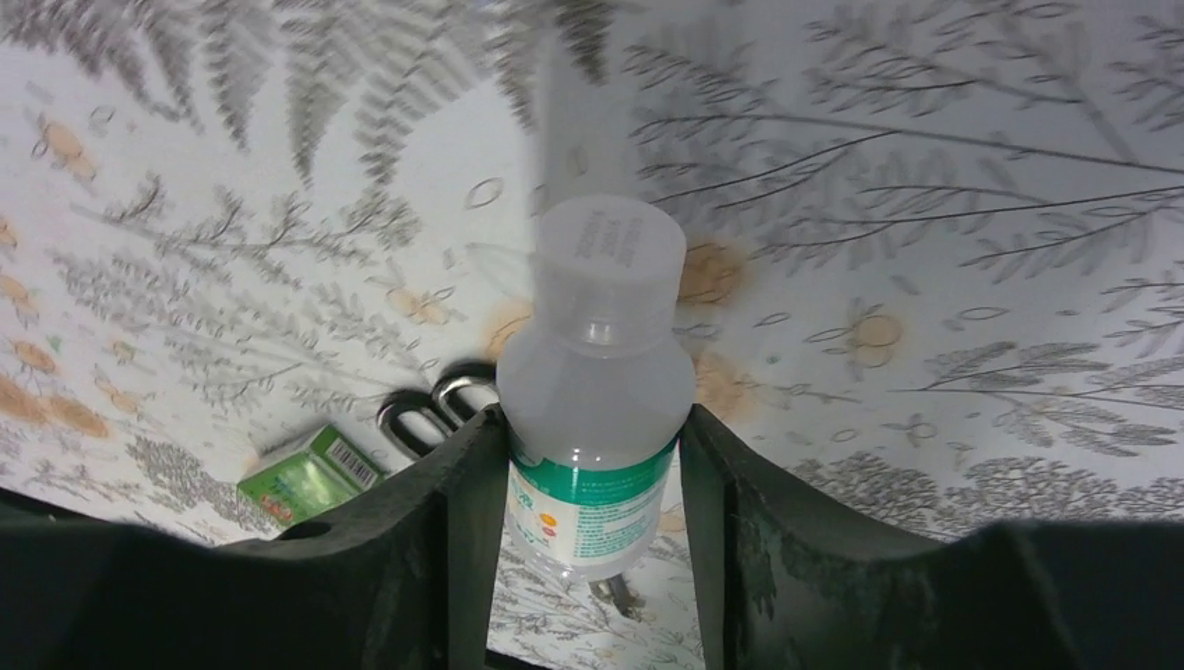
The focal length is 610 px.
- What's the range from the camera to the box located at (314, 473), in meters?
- ~0.226 meters
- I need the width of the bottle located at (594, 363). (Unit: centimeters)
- ~4.1 centimeters
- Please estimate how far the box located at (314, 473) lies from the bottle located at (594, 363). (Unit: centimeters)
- ~15.9 centimeters
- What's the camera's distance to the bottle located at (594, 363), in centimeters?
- ~11.5 centimeters
